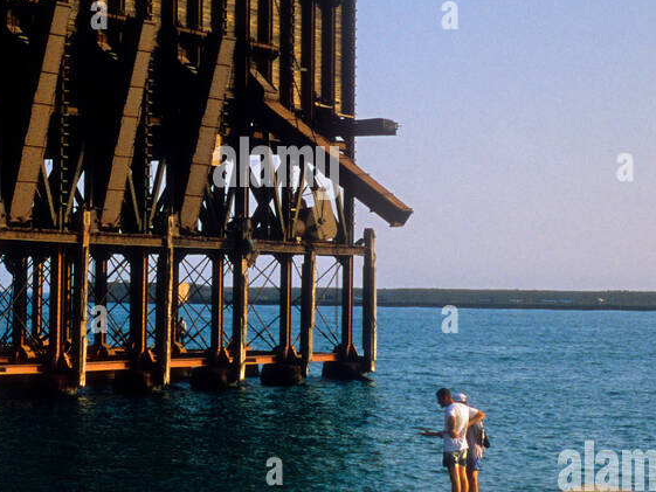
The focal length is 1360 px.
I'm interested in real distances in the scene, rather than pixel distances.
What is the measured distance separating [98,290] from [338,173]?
39.8ft

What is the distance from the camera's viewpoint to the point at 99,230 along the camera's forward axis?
5117 cm

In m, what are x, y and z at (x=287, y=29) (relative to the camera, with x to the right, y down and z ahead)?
(-1.87, -9.83, 61.81)

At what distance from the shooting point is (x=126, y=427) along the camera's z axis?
42.3m

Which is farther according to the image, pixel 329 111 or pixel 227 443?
pixel 329 111

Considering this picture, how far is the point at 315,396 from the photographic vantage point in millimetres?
57702

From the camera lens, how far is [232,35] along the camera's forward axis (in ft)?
184

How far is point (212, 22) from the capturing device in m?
57.5

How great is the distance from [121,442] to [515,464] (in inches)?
435

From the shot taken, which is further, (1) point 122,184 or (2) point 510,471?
(1) point 122,184

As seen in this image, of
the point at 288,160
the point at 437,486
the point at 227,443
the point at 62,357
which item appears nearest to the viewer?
the point at 437,486

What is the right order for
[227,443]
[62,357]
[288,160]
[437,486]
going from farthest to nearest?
1. [288,160]
2. [62,357]
3. [227,443]
4. [437,486]

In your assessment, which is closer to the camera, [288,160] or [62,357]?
[62,357]

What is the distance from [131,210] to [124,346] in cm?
968

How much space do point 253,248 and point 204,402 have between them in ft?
26.7

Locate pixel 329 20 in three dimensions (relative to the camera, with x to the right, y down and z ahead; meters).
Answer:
(0.04, -10.72, 64.69)

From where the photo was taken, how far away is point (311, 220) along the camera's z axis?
63.0 meters

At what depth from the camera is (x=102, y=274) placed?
5745 centimetres

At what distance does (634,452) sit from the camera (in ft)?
145

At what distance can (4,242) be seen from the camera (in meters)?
49.5

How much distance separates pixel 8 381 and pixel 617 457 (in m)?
23.2

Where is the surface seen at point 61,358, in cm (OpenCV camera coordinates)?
(-990, 417, 5039)

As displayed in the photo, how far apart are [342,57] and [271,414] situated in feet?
74.9
